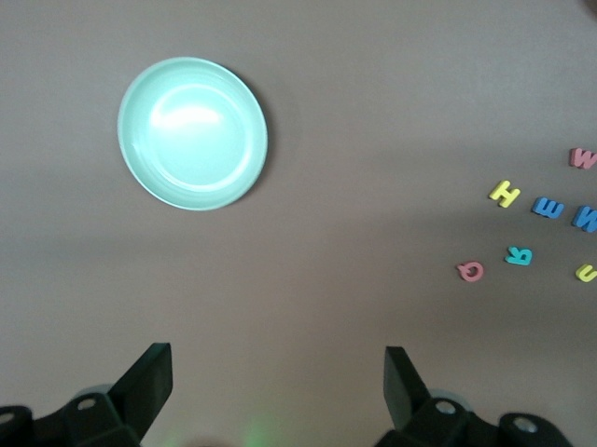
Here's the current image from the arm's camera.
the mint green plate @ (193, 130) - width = 20 centimeters.
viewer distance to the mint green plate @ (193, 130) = 50 centimeters.
